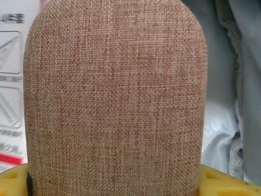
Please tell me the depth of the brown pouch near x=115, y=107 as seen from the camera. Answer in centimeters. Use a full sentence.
The brown pouch near x=115, y=107 is at a depth of 6 cm.
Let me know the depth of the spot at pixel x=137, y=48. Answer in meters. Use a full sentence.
The spot at pixel x=137, y=48 has a depth from the camera of 0.06 m.
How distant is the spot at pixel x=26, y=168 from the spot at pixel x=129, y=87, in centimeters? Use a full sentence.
Measured point to point, the spot at pixel x=129, y=87 and the spot at pixel x=26, y=168 are 5 cm apart.
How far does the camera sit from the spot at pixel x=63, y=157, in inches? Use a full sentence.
Seen from the camera, the spot at pixel x=63, y=157 lies at a depth of 3 in.
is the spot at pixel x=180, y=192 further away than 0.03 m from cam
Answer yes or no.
Yes
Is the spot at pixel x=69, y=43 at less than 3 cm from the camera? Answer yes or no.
No
